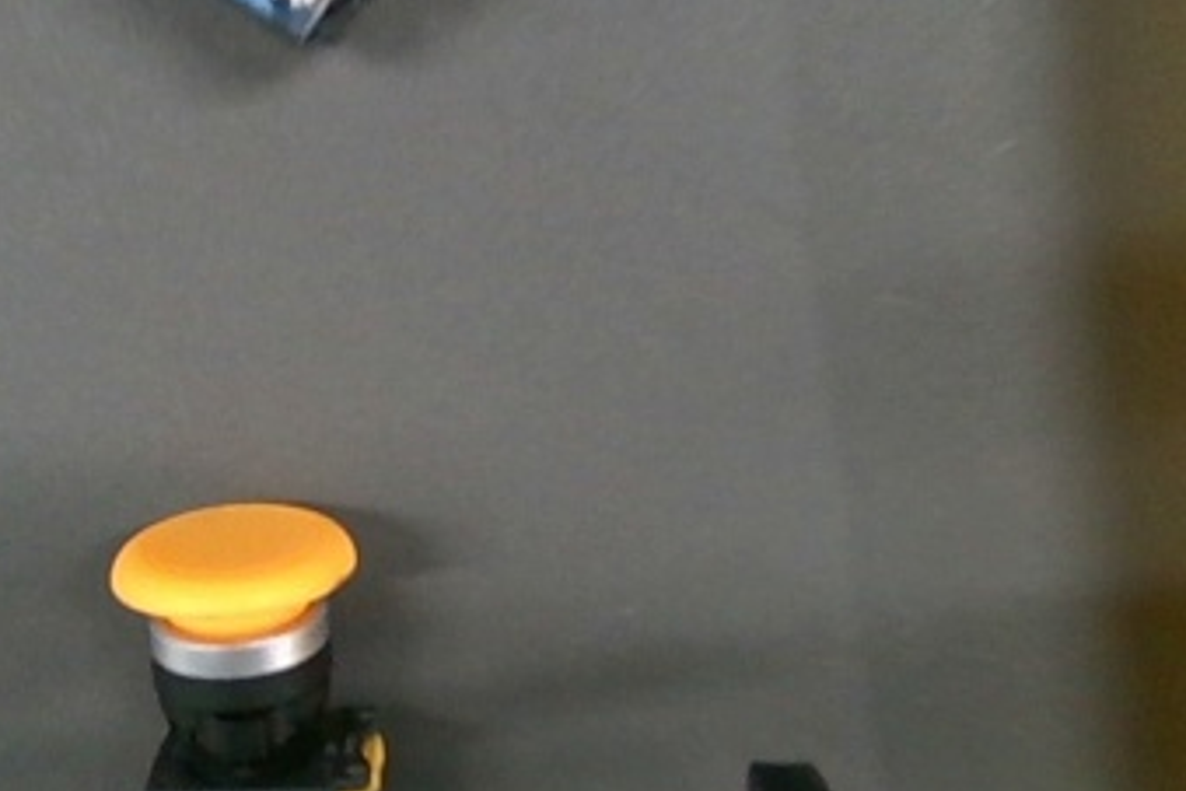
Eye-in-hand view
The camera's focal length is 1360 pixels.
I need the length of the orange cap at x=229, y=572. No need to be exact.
38 mm
